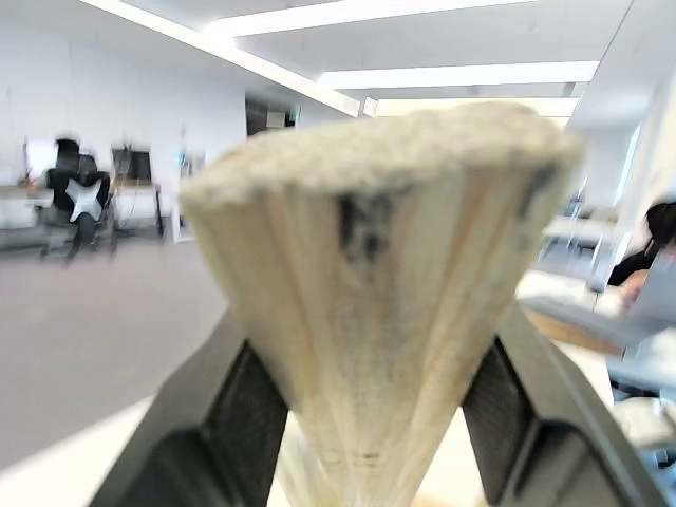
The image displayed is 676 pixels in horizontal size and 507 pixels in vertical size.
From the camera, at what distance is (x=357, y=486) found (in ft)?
0.29

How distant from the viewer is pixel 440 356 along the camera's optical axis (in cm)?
6.1

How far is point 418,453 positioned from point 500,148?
7.4 centimetres

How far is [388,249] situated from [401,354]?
2.1 cm

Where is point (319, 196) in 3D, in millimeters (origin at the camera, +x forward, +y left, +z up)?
(46, 5, 10)

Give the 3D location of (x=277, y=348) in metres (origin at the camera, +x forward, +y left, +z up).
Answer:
(0.061, 0.015, -0.015)

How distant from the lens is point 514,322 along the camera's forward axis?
6.4 centimetres

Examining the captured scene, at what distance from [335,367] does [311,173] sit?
0.04 metres

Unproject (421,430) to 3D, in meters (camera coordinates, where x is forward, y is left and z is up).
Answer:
(0.075, -0.015, -0.038)

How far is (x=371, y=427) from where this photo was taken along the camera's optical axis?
0.234ft

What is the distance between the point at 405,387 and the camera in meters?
0.06

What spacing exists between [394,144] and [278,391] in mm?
56

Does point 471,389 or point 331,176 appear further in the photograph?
point 471,389

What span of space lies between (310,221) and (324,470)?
0.251 feet

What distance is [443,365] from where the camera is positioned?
0.06m

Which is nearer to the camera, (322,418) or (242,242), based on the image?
(242,242)

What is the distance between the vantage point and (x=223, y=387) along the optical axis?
0.06 meters

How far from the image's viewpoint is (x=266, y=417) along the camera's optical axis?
6.6cm

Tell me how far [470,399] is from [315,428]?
0.04 m

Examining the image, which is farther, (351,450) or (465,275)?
(351,450)

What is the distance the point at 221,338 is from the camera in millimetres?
62
